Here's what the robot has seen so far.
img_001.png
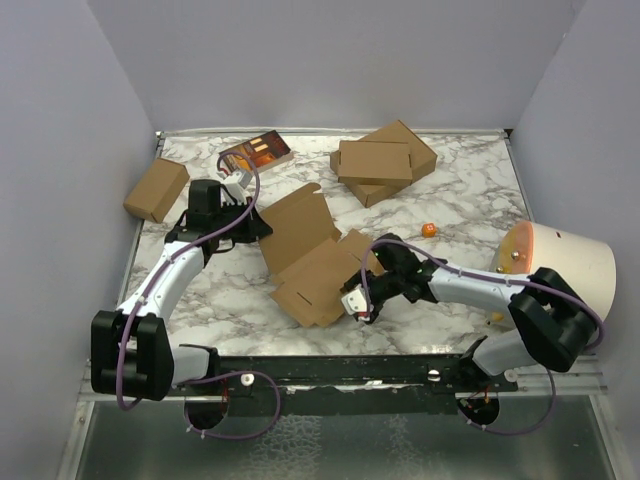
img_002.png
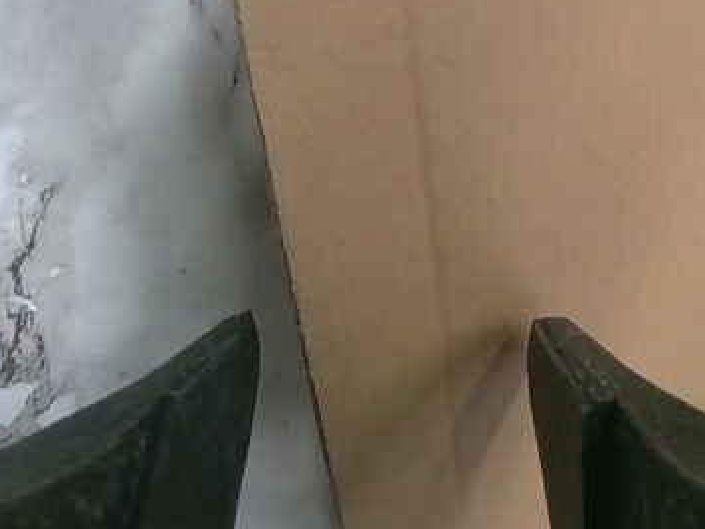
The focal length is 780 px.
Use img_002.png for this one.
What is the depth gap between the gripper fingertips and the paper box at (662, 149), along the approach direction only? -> Roughly 3.6 cm.
